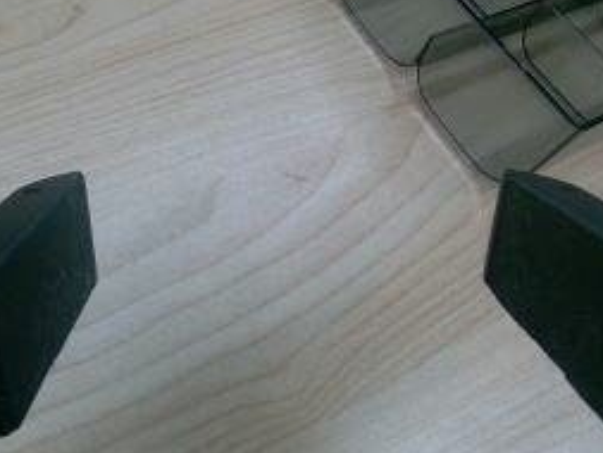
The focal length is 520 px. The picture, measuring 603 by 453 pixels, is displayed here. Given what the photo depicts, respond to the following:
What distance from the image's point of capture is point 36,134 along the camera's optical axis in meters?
0.169

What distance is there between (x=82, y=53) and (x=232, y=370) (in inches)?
5.10

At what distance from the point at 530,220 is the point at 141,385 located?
4.22 inches

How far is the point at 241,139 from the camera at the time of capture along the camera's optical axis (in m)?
0.186

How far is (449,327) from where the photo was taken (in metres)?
0.170

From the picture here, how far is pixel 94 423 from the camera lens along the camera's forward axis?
0.445 ft

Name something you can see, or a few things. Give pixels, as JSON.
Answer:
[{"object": "box", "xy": [516, 56]}]

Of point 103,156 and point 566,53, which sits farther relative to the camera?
point 566,53

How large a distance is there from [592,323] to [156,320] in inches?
4.38

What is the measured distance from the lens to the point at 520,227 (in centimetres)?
9.8

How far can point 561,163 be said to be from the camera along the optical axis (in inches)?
8.38

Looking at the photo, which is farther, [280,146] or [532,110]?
[532,110]

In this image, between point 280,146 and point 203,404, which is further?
point 280,146

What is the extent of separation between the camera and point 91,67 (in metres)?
0.185

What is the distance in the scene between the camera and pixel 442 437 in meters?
0.154

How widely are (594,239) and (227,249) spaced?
108 mm

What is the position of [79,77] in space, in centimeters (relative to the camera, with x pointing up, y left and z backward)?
(5.5, 8.2, -18.2)

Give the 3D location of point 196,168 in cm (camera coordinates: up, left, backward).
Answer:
(2.0, 3.7, -17.7)
